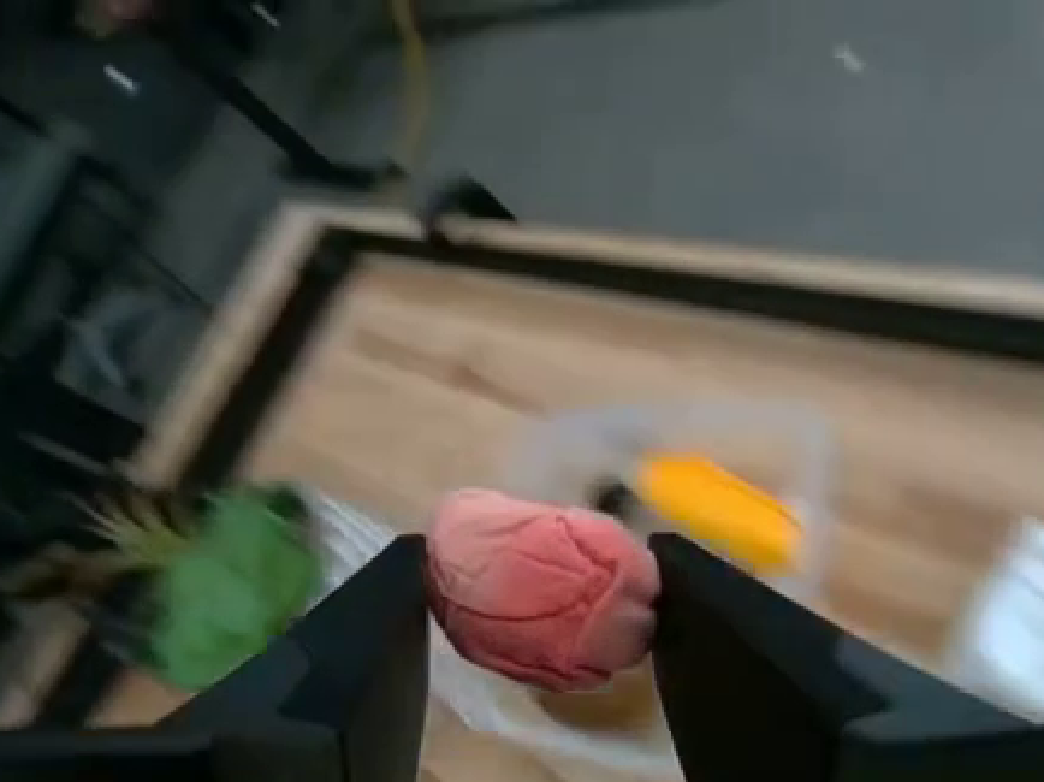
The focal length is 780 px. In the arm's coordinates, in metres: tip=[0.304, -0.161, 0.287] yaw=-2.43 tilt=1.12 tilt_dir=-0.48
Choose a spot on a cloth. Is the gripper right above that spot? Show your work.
Cloth: at (542, 573)
Spot straight below the gripper: (549, 566)
Error right in the picture ≈ 0.006 m
Error up in the picture ≈ -0.007 m
Picture right, in the arm's axes = (cos(yaw), sin(yaw)) = (cos(-2.43), sin(-2.43)) = (-0.757, -0.653)
Picture up, in the arm's axes = (-sin(yaw), cos(yaw)) = (0.653, -0.757)
Move = error right × picture right + error up × picture up = 0.006 × (-0.757, -0.653) + (-0.007) × (0.653, -0.757) = (-0.009, 0.001) m
New position = tip + move = (0.304, -0.161) + (-0.009, 0.001) = (0.295, -0.160) m
Length of the move = √((-0.009)² + 0.001²) = 0.009 m
Lined up (within 0.02 m)? 0.009 < 0.02, so yes
